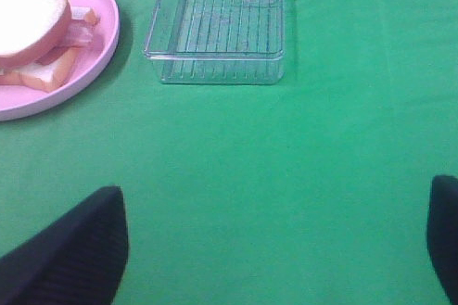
Compute the distance between the fingertips and the sandwich. Measure in centimetres. Number only.
Answer: 39.3
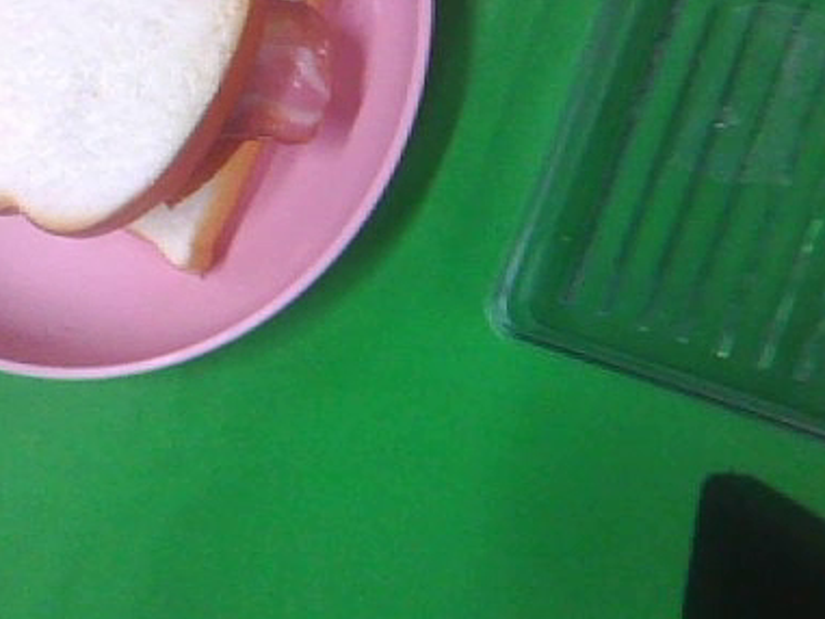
Compute the distance between the fingertips and the plate at (7, 295). Measure in centimetres. Number only.
Answer: 24.2
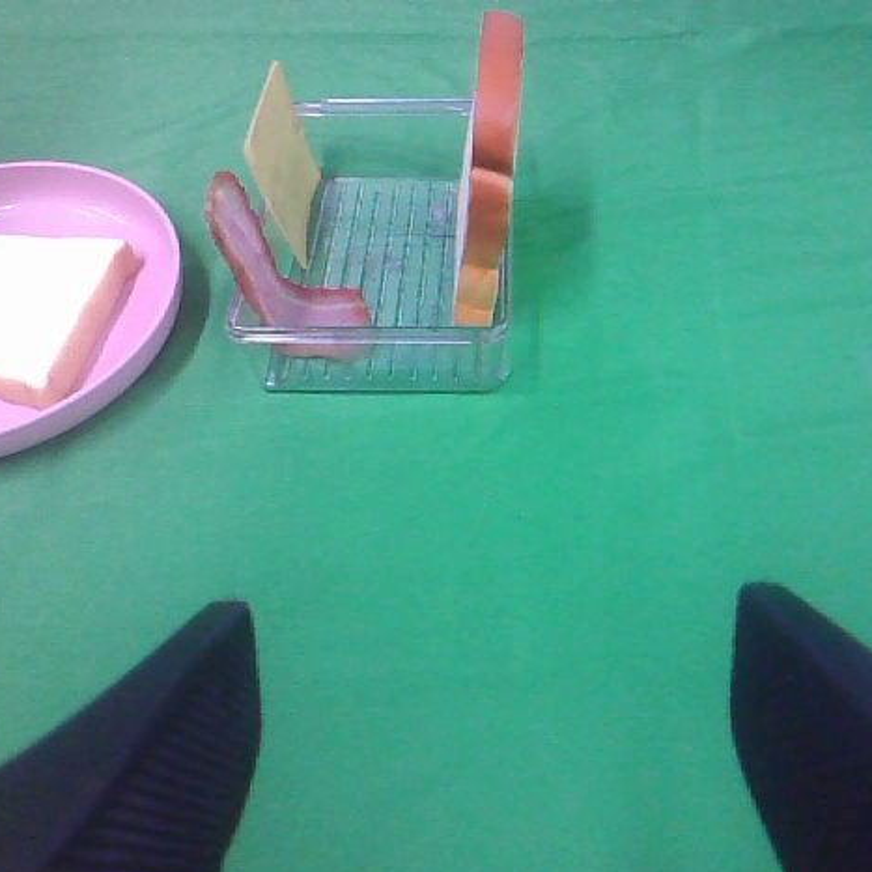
Compute the distance between the fingertips and the bread slice at (0, 316). Measure in centimetres. Number only.
Answer: 43.1
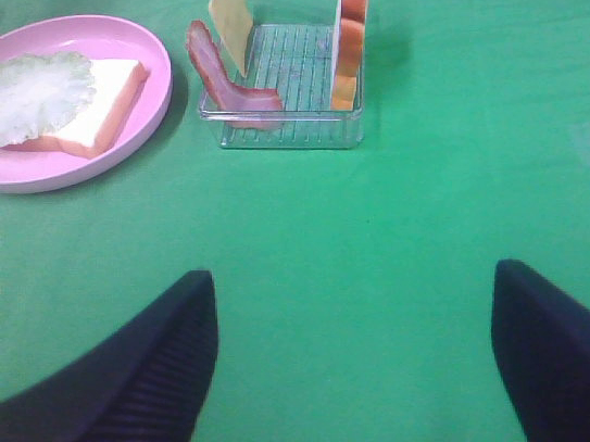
Compute the distance between the fingertips and the bacon strip at (233, 97). Measure in centimetres. Number only.
Answer: 37.6
